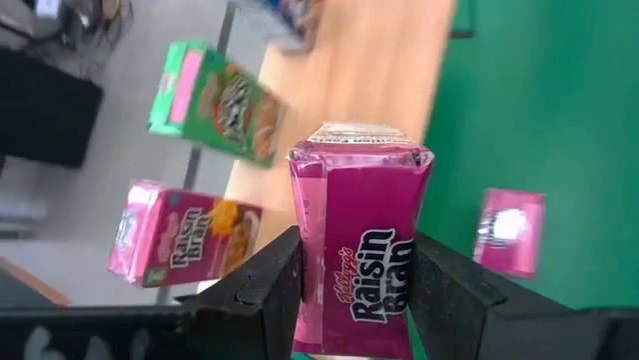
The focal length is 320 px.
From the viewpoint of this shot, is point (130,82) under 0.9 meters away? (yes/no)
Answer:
no
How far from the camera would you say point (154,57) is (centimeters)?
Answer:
The distance from the camera to point (154,57) is 200.7 centimeters.
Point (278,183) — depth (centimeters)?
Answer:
The distance between the lens and point (278,183) is 33.4 centimeters.
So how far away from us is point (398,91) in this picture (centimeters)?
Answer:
From the lens, point (398,91) is about 29.6 centimeters away.
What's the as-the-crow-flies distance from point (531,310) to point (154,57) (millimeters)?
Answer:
From point (531,310) to point (154,57) it is 2375 millimeters.
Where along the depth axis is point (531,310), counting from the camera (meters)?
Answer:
Seen from the camera, point (531,310) lies at a depth of 0.055 meters.
